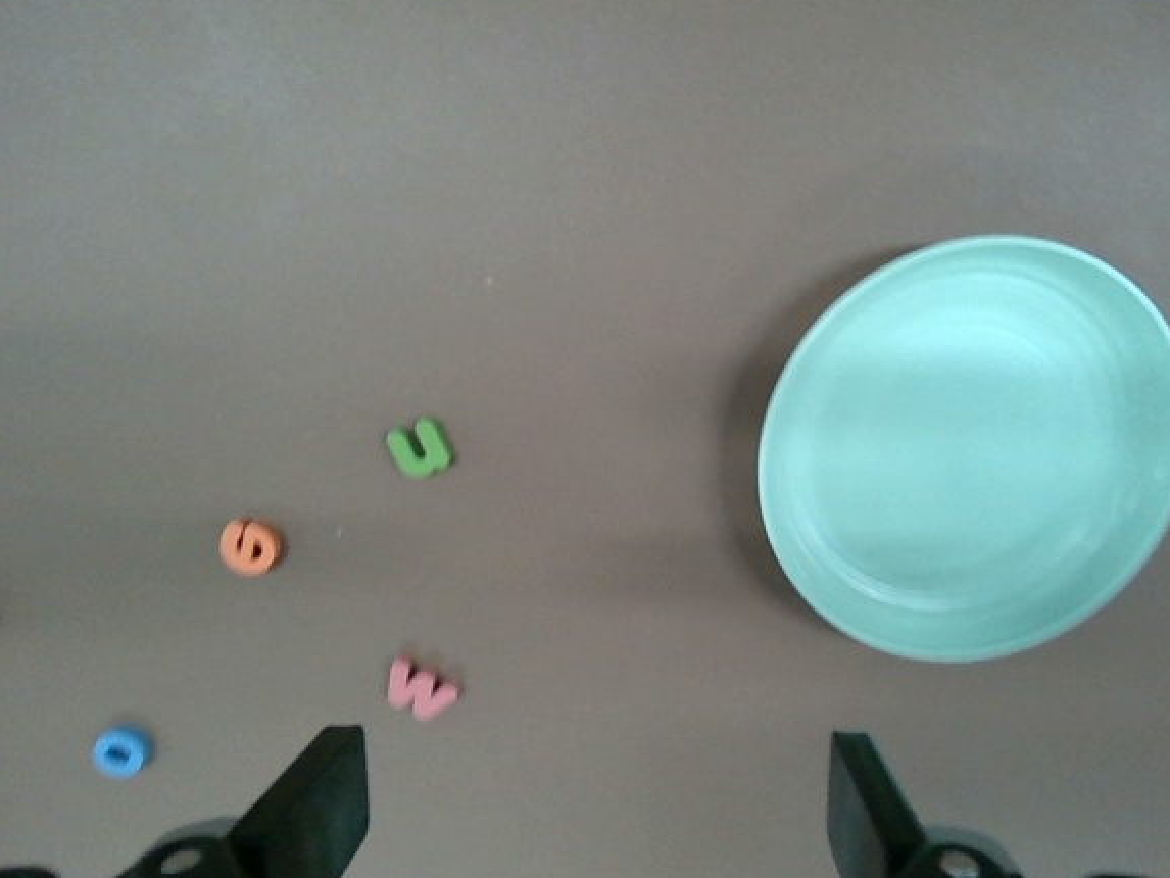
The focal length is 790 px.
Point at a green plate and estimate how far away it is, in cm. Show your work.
Pixel: (981, 429)
Opposite edges: (815, 608), (1137, 287)
Span in the image = √((1137 - 815)² + (608 - 287)²) = 455 px
True span ≈ 19.8 cm
Depth = focal length × true span / span in the image = 790 × 19.8 / 455 = 34.4 cm
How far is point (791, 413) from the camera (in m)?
0.36
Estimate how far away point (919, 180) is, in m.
0.34
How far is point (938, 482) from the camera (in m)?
0.38
